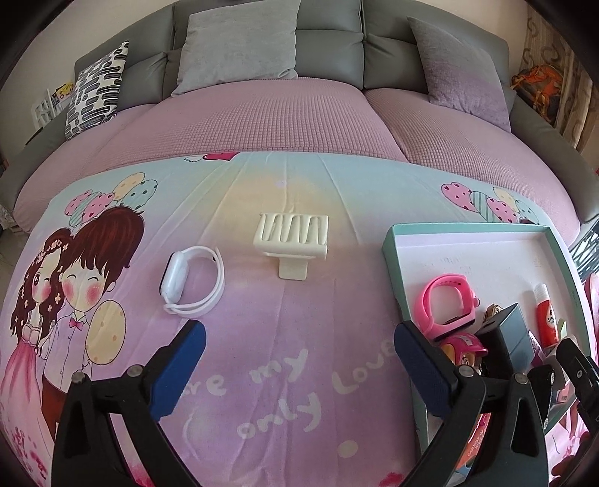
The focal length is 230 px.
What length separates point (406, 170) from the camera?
268 mm

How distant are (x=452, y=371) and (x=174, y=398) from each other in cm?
10.7

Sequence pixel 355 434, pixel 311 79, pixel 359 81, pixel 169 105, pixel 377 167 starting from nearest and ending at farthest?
1. pixel 355 434
2. pixel 377 167
3. pixel 169 105
4. pixel 311 79
5. pixel 359 81

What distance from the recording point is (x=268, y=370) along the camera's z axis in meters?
0.15

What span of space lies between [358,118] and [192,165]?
32.0 cm

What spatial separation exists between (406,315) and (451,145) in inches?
15.68

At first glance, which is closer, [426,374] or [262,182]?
[426,374]

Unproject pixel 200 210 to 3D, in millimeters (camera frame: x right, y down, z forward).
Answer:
(-103, -50, 222)

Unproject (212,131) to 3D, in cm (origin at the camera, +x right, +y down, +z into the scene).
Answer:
(-15.2, -22.3, 34.1)

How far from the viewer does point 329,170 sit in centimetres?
25.8

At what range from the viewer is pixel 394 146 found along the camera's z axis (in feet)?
1.18

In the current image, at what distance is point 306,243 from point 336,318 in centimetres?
6.1

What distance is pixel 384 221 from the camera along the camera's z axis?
21.4 centimetres

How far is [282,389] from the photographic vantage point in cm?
13.9

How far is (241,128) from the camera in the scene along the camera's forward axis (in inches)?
13.39

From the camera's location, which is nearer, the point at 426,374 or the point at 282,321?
the point at 426,374

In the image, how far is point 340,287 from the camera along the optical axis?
178mm
